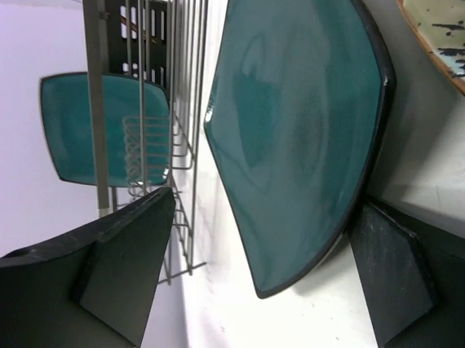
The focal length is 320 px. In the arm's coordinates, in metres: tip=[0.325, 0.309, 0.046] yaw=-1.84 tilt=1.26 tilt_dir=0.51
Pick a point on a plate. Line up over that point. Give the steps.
Plate: pixel (303, 86)
Spot straight below the gripper: (304, 190)
Error right in the picture ≈ -0.001 m
Error up in the picture ≈ 0.050 m
Picture right, in the arm's axes = (cos(yaw), sin(yaw)) = (cos(-1.84), sin(-1.84)) = (-0.266, -0.964)
Picture up, in the arm's axes = (-sin(yaw), cos(yaw)) = (0.964, -0.266)
Move = error right · picture right + error up · picture up = -0.001 · (-0.266, -0.964) + 0.050 · (0.964, -0.266) = (0.048, -0.012) m
Goal = tip + move = (0.325, 0.309) + (0.048, -0.012) = (0.373, 0.297) m
Distance to move = √(0.048² + (-0.012)²) = 0.049 m
Lined up before the move (within 0.02 m)? 0.049 ≥ 0.02, so no
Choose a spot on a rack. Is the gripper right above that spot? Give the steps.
Rack: pixel (161, 144)
Spot straight below the gripper: (304, 190)
Error right in the picture ≈ -0.371 m
Error up in the picture ≈ -0.007 m (as if seen from straight overhead; perspective puts the point's pixel above the landing spot)
Picture right, in the arm's axes = (cos(yaw), sin(yaw)) = (cos(-1.84), sin(-1.84)) = (-0.266, -0.964)
Picture up, in the arm's axes = (-sin(yaw), cos(yaw)) = (0.964, -0.266)
Move = error right · picture right + error up · picture up = -0.371 · (-0.266, -0.964) + (-0.007) · (0.964, -0.266) = (0.092, 0.360) m
Goal = tip + move = (0.325, 0.309) + (0.092, 0.360) = (0.417, 0.669) m
Distance to move = √(0.092² + 0.360²) = 0.372 m
Lined up (within 0.02 m)? 0.372 ≥ 0.02, so no
